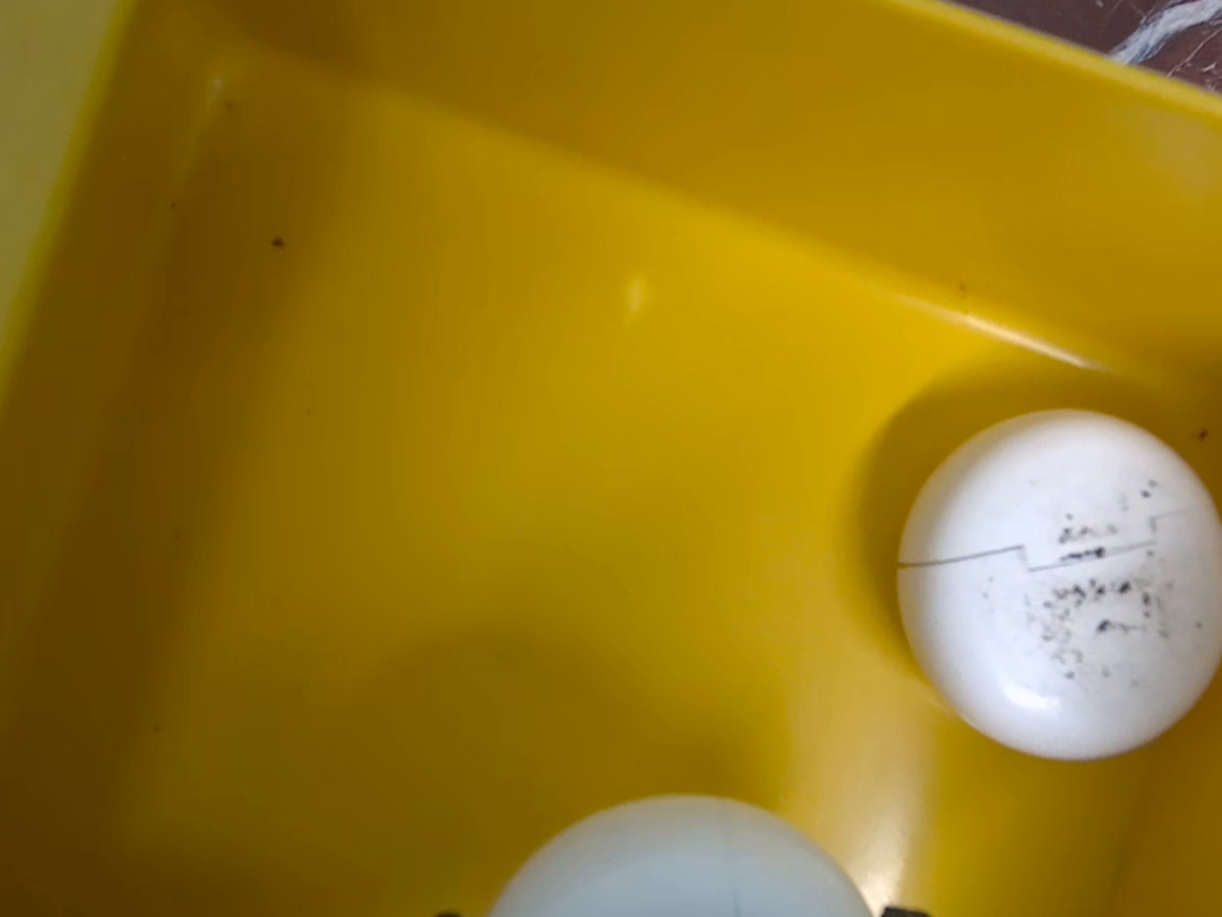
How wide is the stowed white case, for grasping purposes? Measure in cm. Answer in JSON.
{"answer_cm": 4.7}
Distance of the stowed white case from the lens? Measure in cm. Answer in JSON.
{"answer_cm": 10.9}
